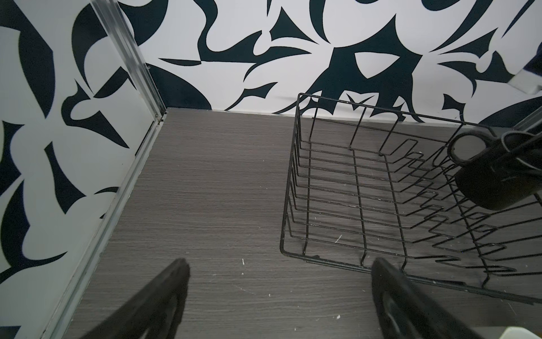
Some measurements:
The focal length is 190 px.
is the dish rack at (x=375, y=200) more right than the gripper fingers
(a) Yes
(b) No
(a)
Do we move right or left to line up with the black mug?
(a) left
(b) right
(b)
What's the approach-axis offset to the dish rack from the fingertips?
(a) 0.28 meters
(b) 0.42 meters
(a)
